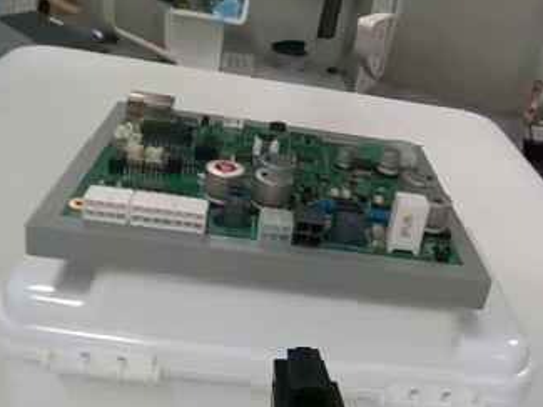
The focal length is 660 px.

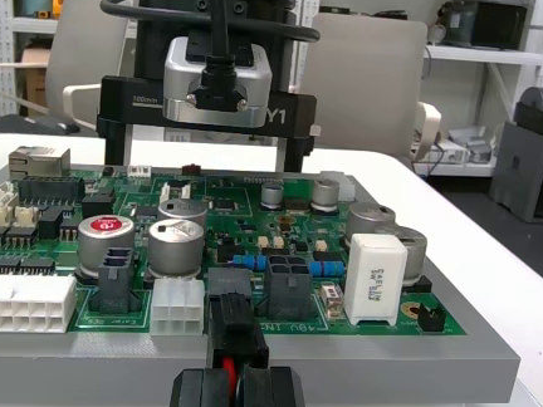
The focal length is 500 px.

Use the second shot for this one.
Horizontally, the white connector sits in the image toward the left.
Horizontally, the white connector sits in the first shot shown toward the left.
